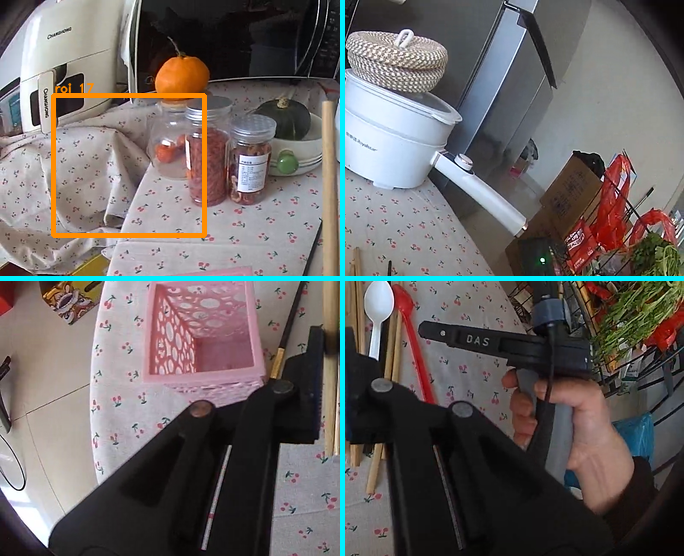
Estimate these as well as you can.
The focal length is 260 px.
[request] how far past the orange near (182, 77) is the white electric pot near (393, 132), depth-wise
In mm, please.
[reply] I'd say 131 mm.
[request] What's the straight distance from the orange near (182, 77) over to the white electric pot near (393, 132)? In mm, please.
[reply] It comes to 332 mm.
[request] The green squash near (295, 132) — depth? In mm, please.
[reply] About 374 mm from the camera.
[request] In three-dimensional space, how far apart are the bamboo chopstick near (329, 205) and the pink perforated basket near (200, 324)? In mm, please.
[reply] roughly 162 mm
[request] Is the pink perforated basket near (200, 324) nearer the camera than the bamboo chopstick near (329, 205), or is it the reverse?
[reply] The closer one is the bamboo chopstick.
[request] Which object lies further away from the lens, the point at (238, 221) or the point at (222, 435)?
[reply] The point at (238, 221) is the more distant one.
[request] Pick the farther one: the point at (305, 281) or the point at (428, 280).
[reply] That's the point at (428, 280).
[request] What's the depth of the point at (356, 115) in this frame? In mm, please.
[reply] Its depth is about 384 mm.
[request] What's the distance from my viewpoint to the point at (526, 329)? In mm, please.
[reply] About 423 mm from the camera.
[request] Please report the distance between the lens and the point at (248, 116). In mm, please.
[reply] That's 292 mm.
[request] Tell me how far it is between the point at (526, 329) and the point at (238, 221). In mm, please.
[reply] The distance is about 570 mm.
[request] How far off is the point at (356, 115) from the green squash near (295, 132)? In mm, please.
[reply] I'd say 107 mm.
